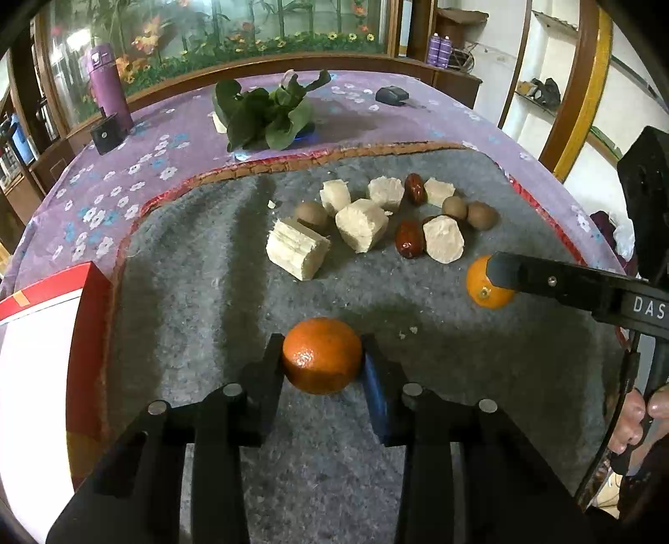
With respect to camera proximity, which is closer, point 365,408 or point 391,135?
point 365,408

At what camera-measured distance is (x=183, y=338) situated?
0.123 metres

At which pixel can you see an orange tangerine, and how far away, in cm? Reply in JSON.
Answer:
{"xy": [322, 356], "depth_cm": 9.4}

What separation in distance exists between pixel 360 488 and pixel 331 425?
0.115ft

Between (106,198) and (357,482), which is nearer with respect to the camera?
(357,482)

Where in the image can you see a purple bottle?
(110, 84)

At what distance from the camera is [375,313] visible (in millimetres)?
137

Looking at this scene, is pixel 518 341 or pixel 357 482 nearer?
pixel 357 482

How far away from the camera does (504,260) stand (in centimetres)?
10.8

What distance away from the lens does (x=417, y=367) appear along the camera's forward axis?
0.118 m

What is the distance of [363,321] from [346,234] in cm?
5.6

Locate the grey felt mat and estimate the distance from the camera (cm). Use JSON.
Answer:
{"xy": [251, 327], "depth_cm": 13.0}

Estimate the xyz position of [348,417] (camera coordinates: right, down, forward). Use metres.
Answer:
(0.013, 0.066, 0.105)

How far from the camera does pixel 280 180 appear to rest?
7.98 inches

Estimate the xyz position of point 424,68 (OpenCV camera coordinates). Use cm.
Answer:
(56.9, -113.1, 99.6)

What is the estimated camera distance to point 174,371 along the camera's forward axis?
0.366 feet

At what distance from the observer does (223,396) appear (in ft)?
0.234

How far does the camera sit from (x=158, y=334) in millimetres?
124

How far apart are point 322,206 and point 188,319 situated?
107 millimetres

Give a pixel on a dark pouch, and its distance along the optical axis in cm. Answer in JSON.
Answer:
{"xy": [391, 94], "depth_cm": 34.3}

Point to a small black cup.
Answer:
(107, 135)

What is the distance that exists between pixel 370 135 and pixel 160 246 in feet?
0.816
